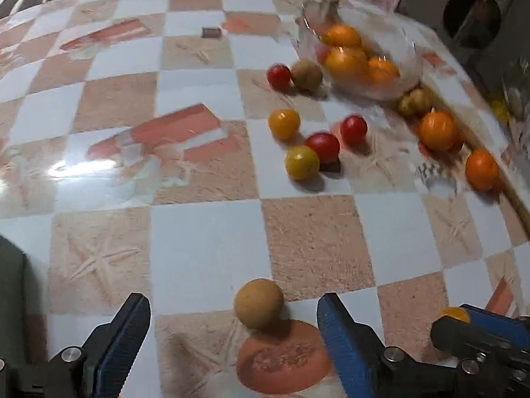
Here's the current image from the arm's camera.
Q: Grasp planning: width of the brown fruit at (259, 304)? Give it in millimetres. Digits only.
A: 25
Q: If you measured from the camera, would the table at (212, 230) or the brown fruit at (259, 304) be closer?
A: brown fruit
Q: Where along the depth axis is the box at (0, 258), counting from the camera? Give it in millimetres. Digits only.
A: 114
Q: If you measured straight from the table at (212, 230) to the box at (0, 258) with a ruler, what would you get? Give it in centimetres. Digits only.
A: 12.3
